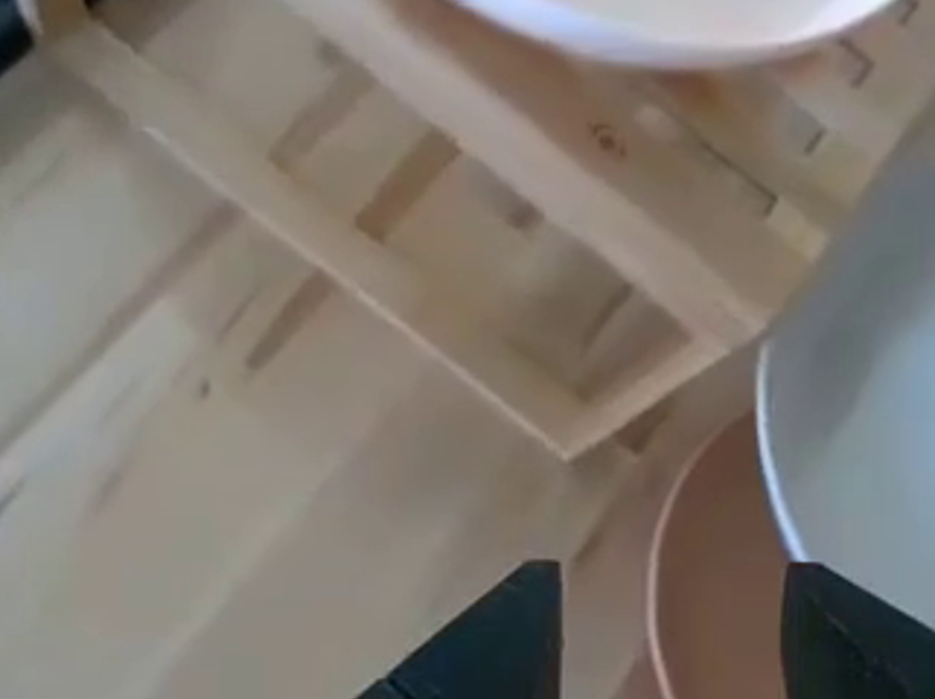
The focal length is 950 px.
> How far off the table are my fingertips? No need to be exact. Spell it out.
Twenty-five centimetres
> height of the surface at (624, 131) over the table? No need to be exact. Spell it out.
Seventeen centimetres
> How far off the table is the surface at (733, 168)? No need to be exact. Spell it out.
Seventeen centimetres
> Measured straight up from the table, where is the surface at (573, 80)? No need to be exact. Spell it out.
Seventeen centimetres
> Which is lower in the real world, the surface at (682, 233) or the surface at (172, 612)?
The surface at (172, 612)
